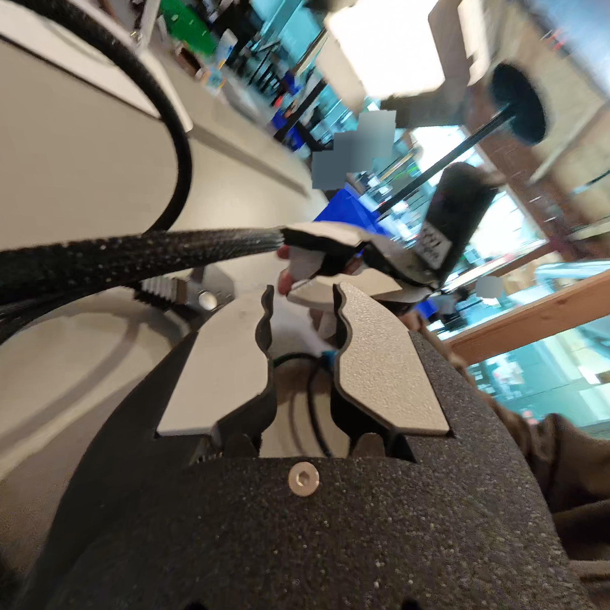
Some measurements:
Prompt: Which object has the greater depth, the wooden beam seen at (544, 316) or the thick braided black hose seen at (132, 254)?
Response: It's the wooden beam.

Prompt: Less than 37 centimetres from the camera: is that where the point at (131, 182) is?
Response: yes

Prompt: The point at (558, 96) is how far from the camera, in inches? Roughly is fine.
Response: It's 133 inches away.

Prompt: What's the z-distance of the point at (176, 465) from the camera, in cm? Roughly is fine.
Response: The depth is 6 centimetres.

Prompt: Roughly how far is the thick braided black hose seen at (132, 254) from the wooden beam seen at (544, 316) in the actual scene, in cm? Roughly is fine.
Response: Roughly 190 centimetres in a straight line.

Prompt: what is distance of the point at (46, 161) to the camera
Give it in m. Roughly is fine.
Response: Roughly 0.18 metres from the viewpoint.

